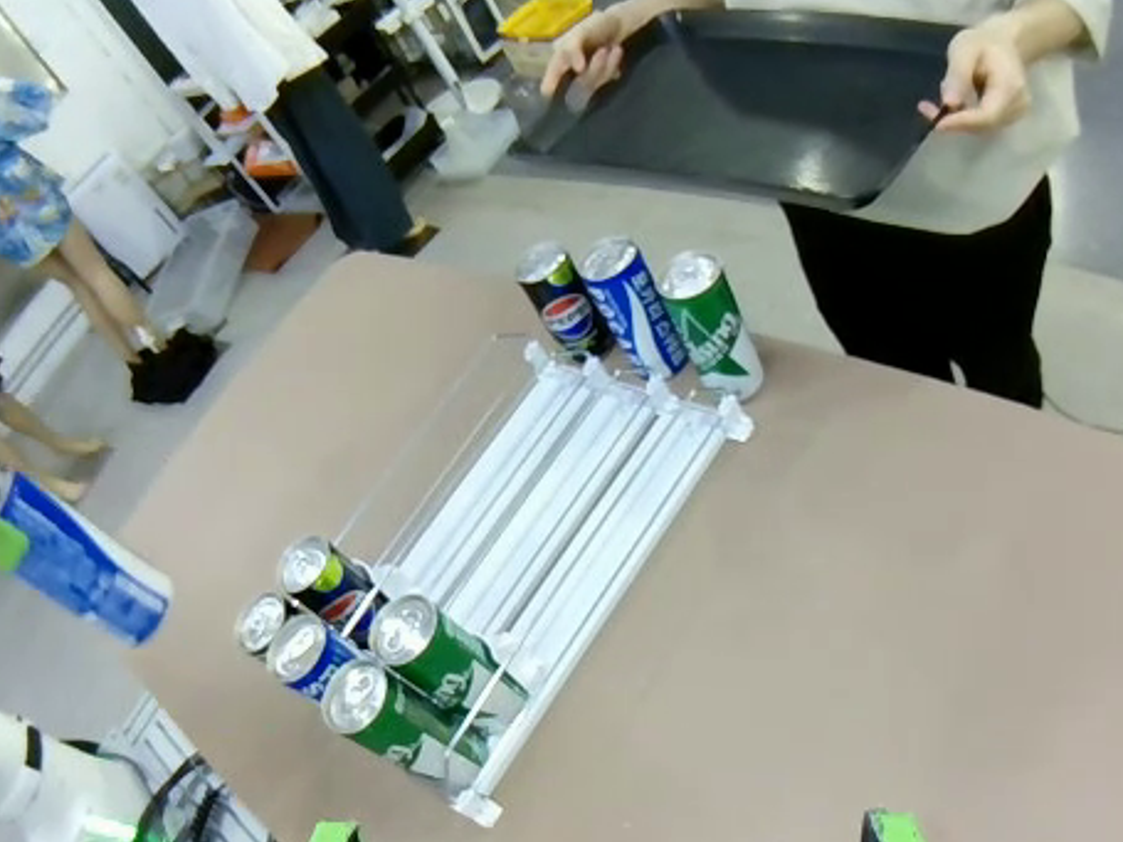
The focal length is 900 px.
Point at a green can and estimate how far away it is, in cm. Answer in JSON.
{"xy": [415, 640], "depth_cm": 55.8}
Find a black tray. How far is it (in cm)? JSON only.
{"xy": [783, 104], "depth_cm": 69.7}
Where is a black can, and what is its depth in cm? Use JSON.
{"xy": [546, 272], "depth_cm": 75.1}
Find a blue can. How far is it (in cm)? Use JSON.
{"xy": [618, 277], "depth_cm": 69.0}
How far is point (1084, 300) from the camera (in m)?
1.729
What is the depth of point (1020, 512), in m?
0.599
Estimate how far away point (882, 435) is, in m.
0.675
